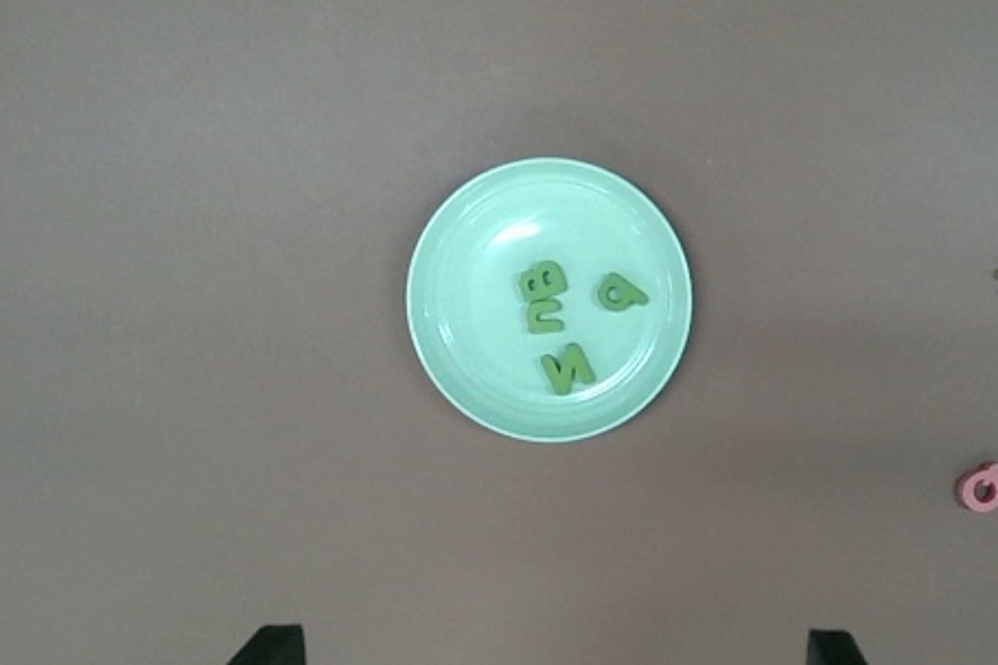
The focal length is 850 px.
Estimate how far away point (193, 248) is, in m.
0.611
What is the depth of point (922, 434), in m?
0.637
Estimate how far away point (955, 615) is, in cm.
66.1
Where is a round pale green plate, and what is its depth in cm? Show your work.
Location: (530, 215)
Edges: (408, 299), (690, 299)
Apparent size = 690 - 408 = 282 px
Physical size ≈ 19.8 cm
Depth = focal length * physical size / apparent size = 850 * 19.8 / 282 = 59.7 cm
